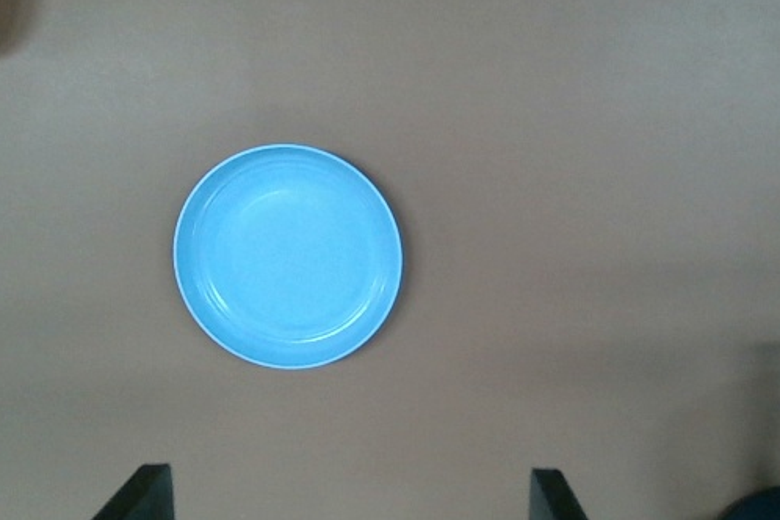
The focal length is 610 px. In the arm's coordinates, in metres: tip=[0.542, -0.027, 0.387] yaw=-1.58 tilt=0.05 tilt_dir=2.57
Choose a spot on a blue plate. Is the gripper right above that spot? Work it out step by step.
Blue plate: pixel (287, 240)
Going straight down, the gripper lands at: (393, 261)
Gap right in the picture ≈ -0.094 m
Gap up in the picture ≈ 0.018 m
Picture right, in the arm's axes = (cos(yaw), sin(yaw)) = (cos(-1.58), sin(-1.58)) = (-0.009, -1.000)
Picture up, in the arm's axes = (-sin(yaw), cos(yaw)) = (1.000, -0.009)
Move = gap right · picture right + gap up · picture up = -0.094 · (-0.009, -1.000) + 0.018 · (1.000, -0.009) = (0.019, 0.094) m
Goal = tip + move = (0.542, -0.027) + (0.019, 0.094) = (0.561, 0.067) m
Distance to move = √(0.019² + 0.094²) = 0.096 m
Lined up (within 0.02 m)? 0.096 ≥ 0.02, so no
